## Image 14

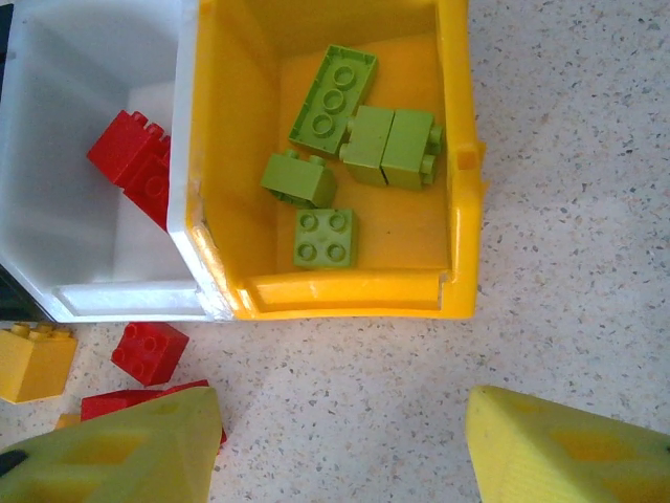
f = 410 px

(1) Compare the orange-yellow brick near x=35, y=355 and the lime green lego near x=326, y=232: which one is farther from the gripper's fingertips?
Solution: orange-yellow brick
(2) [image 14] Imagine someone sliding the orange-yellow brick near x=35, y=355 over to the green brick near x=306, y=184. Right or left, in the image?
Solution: right
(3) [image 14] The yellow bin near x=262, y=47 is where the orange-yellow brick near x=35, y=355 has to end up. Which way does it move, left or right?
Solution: right
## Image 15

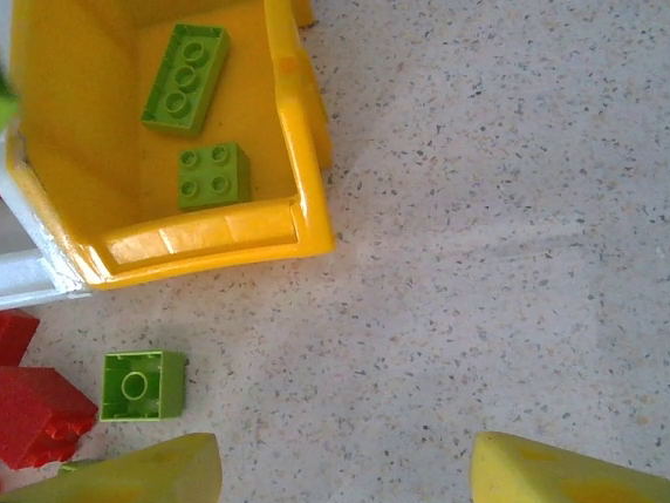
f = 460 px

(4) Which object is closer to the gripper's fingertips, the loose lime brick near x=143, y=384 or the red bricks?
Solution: loose lime brick
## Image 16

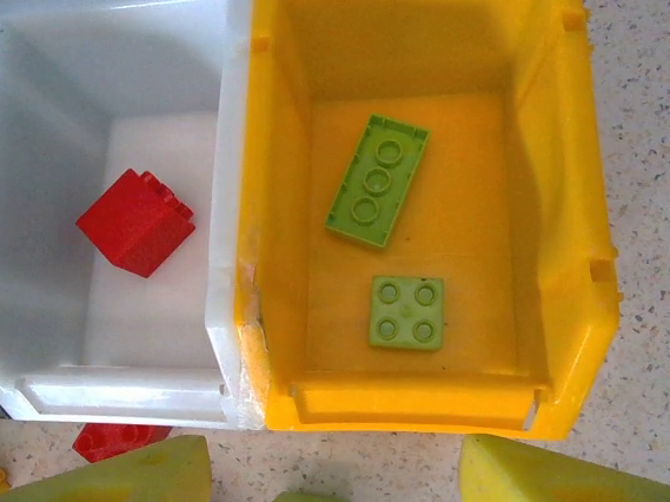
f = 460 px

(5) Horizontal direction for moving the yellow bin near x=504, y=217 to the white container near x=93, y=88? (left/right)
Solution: left
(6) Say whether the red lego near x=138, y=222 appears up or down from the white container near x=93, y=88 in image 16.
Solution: down
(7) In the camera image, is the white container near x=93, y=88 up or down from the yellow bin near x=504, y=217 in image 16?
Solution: up
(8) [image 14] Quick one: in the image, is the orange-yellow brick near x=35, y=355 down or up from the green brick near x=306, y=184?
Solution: down
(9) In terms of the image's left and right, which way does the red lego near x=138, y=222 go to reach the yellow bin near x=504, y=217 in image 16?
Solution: right
